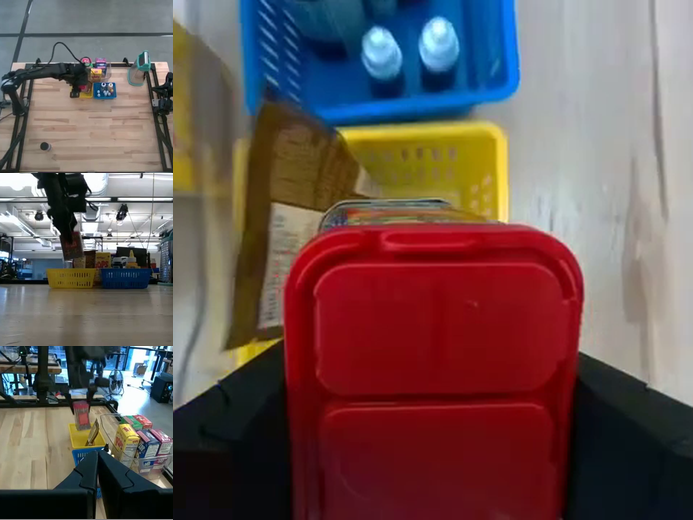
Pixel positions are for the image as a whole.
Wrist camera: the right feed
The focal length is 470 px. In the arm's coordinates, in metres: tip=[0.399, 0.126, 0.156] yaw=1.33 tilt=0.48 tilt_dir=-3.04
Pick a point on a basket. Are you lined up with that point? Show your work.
Basket: pixel (428, 161)
Where the gripper would land: (418, 346)
Gap right in the image ≈ -0.002 m
Gap up in the image ≈ 0.074 m
Image right, in the arm's axes = (cos(yaw), sin(yaw)) = (cos(1.33), sin(1.33)) = (0.238, 0.971)
Image up, in the arm's axes = (-sin(yaw), cos(yaw)) = (-0.971, 0.238)
Move = gap right × image right + gap up × image up = -0.002 × (0.238, 0.971) + 0.074 × (-0.971, 0.238) = (-0.072, 0.016) m
Target = tip + move = (0.399, 0.126) + (-0.072, 0.016) = (0.327, 0.142) m
Length of the move = √((-0.072)² + 0.016²) = 0.074 m
Lined up (within 0.02 m)? 0.074 ≥ 0.02, so no
